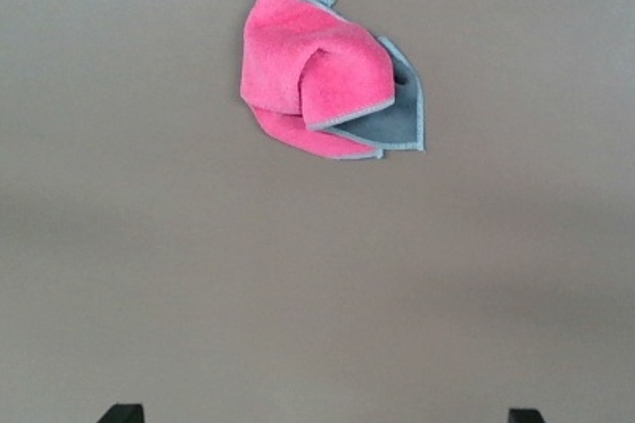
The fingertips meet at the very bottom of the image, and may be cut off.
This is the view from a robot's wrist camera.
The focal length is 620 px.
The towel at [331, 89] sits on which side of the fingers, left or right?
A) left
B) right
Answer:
A)
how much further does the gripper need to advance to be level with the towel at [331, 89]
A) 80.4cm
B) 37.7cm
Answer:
B)
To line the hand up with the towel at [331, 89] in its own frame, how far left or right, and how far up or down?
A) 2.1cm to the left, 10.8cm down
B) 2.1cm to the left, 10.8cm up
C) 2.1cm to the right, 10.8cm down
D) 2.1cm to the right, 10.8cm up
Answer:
B)
